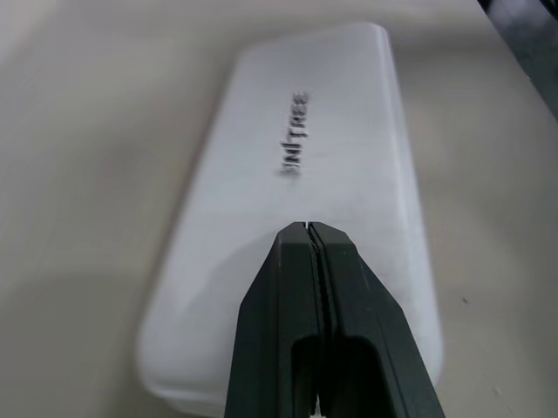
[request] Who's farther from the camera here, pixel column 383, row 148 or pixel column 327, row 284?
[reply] Pixel column 383, row 148
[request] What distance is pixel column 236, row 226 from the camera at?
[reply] About 10.7 centimeters
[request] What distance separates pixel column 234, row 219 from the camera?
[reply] About 10.9 centimeters
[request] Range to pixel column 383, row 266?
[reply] About 9.2 centimeters
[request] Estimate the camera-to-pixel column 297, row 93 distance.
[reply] About 13.8 centimeters
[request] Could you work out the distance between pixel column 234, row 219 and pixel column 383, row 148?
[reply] About 5.6 centimeters
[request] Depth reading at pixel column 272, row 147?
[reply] About 12.3 centimeters
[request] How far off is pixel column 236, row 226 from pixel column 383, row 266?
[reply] About 4.5 centimeters
